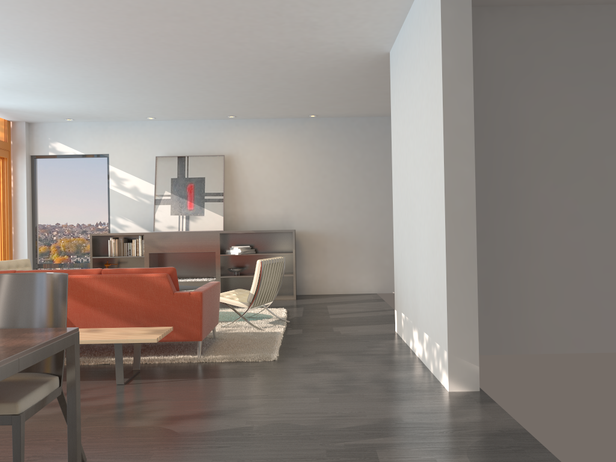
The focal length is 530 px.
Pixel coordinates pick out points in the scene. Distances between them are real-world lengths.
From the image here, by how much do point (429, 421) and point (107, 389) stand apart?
2357 millimetres

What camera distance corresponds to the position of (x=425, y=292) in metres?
4.46

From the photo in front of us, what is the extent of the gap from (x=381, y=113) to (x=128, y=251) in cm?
490

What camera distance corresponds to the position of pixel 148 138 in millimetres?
9500

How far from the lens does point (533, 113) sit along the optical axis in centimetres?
482

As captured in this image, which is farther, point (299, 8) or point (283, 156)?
point (283, 156)

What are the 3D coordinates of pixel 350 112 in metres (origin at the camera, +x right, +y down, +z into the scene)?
(0.72, -1.94, 9.09)

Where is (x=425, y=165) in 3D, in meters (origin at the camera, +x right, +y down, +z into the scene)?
(0.96, -0.50, 4.37)

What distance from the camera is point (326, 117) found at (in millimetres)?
9494

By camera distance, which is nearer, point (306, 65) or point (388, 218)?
point (306, 65)

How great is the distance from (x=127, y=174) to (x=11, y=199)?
79.2 inches

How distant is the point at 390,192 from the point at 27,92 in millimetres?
5905

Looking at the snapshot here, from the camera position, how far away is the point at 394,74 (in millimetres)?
5721

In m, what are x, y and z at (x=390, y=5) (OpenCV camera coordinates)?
(0.73, -1.97, 4.76)

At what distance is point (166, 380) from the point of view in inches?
165

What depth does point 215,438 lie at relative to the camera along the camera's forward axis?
300 cm

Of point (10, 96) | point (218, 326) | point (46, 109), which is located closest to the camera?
point (218, 326)

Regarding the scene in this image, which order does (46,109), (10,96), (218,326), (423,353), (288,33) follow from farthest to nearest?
(46,109)
(10,96)
(218,326)
(288,33)
(423,353)

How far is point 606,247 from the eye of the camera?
4.82 metres

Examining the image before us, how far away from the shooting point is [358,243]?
950cm

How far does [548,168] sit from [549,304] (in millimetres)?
1222

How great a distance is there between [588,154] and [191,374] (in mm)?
3976
